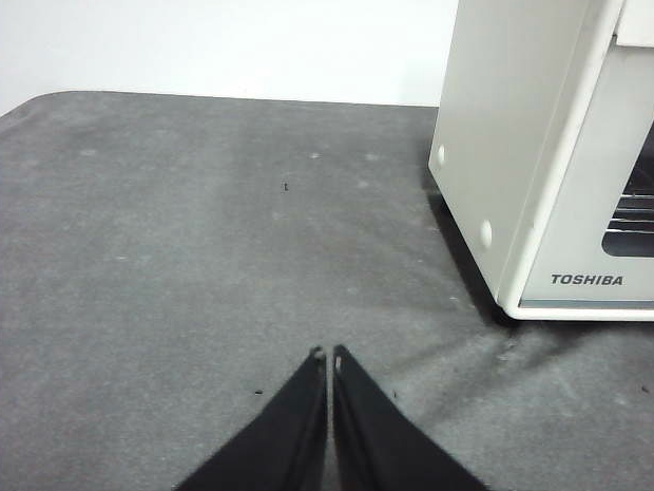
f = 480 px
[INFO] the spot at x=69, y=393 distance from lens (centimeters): 25
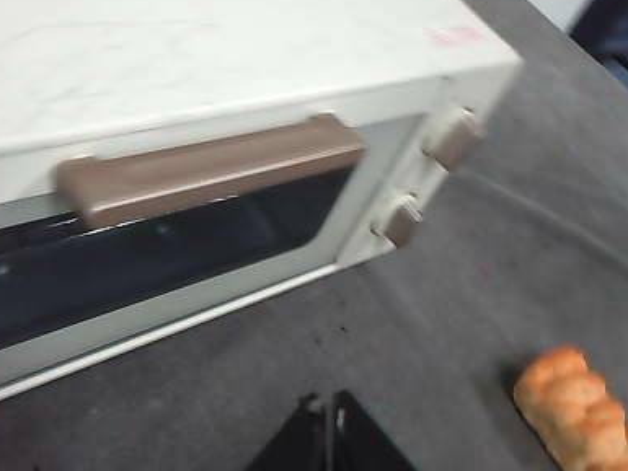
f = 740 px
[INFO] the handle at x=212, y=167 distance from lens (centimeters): 29
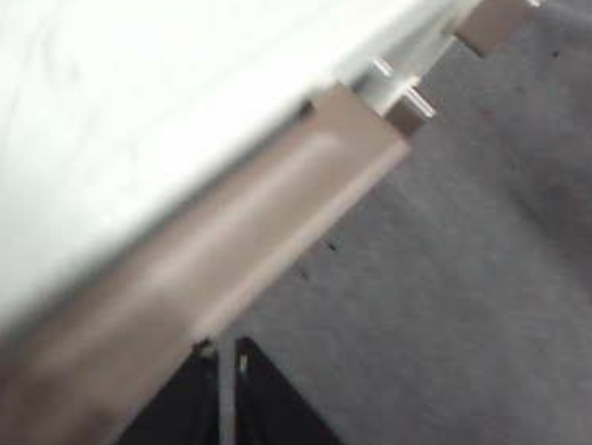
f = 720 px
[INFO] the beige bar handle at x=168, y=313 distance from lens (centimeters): 15
